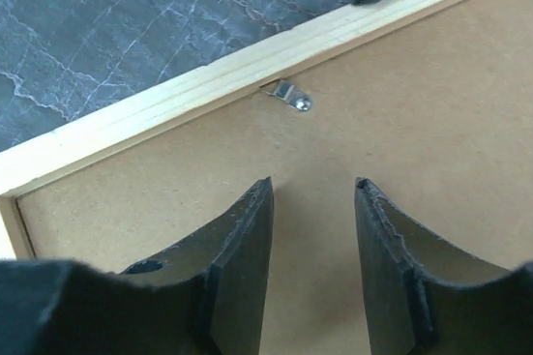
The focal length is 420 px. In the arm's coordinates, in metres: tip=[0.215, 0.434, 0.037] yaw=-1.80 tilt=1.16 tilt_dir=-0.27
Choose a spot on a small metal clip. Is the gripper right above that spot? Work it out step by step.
Small metal clip: at (287, 93)
Spot straight below the gripper: (311, 193)
Offset right in the picture ≈ -0.009 m
Offset up in the picture ≈ 0.040 m
Picture right, in the arm's axes = (cos(yaw), sin(yaw)) = (cos(-1.80), sin(-1.80)) = (-0.227, -0.974)
Picture up, in the arm's axes = (-sin(yaw), cos(yaw)) = (0.974, -0.227)
Move = offset right * picture right + offset up * picture up = -0.009 * (-0.227, -0.974) + 0.040 * (0.974, -0.227) = (0.041, 0.000) m
Target = tip + move = (0.215, 0.434) + (0.041, 0.000) = (0.256, 0.434) m
Length of the move = sqrt(0.041^2 + 0.000^2) = 0.041 m
Lined up (within 0.02 m)? 0.041 >= 0.02, so no
